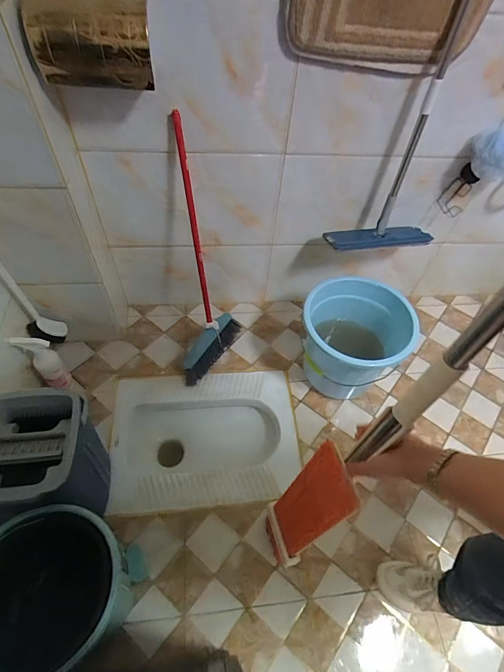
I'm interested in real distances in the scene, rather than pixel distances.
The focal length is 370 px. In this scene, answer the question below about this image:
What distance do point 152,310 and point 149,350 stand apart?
170 mm

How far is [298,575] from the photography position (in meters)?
0.912

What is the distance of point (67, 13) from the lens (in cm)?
64.2

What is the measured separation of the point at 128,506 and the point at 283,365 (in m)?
0.630

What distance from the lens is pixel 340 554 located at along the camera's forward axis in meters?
0.942

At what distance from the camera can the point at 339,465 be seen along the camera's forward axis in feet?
1.896

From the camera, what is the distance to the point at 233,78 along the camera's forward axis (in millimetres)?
794

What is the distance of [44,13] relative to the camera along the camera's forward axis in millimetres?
648

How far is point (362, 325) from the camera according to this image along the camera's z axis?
1.202 m

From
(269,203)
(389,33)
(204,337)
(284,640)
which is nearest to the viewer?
(389,33)

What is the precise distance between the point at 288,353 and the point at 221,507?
54.0 centimetres

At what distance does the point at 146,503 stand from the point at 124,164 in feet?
2.874

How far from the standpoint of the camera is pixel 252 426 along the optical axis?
4.146 feet

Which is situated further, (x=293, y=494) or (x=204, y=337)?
(x=204, y=337)

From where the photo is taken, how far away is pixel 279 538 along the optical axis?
839 mm

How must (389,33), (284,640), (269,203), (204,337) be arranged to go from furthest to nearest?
(204,337)
(269,203)
(284,640)
(389,33)

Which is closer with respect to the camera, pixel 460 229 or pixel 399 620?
pixel 399 620

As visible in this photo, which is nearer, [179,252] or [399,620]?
[399,620]

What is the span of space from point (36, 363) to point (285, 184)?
33.76 inches

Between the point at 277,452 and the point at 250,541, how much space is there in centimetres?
25.5

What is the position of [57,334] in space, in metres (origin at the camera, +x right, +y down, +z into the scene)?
(-0.586, -0.004, 1.119)

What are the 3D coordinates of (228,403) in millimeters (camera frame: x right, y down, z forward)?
(-78, 223, 1209)

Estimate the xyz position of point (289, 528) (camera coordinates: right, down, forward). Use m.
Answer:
(0.082, 0.419, 0.791)
